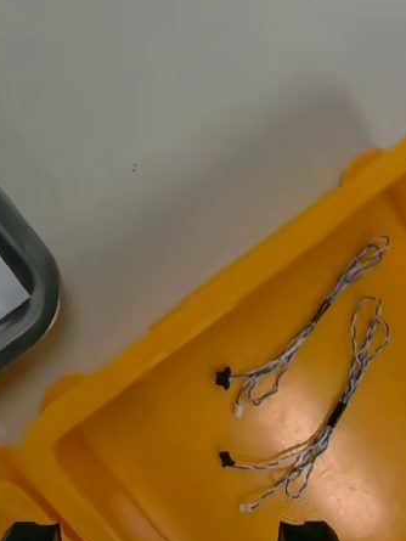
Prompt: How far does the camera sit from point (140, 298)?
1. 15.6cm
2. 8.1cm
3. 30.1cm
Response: 3

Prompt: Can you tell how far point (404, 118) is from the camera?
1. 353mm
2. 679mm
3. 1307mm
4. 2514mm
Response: 1

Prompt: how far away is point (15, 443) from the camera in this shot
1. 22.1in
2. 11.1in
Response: 2

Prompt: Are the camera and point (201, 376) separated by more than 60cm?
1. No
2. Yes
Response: 1

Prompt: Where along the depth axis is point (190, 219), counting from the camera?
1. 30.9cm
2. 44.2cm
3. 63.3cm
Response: 1

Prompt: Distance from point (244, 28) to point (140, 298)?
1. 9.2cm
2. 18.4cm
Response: 2

